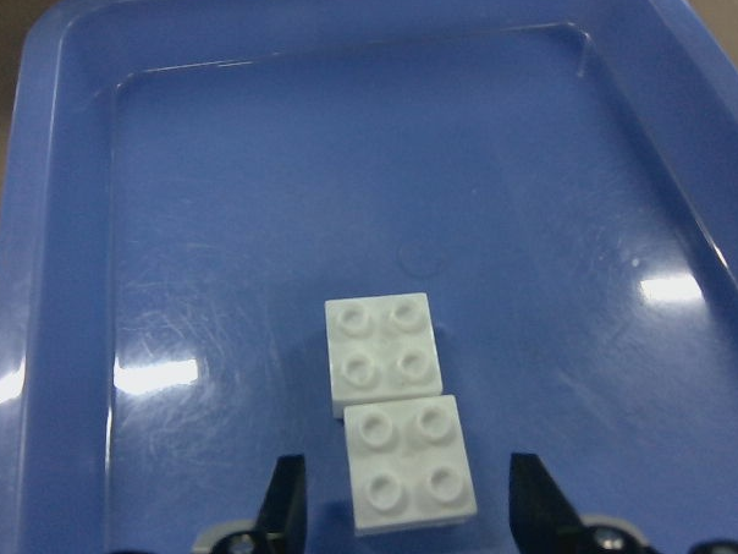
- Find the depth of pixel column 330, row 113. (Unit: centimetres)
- The depth is 24 centimetres.
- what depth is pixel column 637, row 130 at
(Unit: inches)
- It's roughly 9 inches from the lens.
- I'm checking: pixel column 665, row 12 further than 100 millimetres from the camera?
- Yes
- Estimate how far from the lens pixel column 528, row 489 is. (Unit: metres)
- It's about 0.14 metres away.
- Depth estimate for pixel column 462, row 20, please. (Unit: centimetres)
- Approximately 26 centimetres.
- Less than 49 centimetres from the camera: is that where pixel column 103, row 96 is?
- Yes
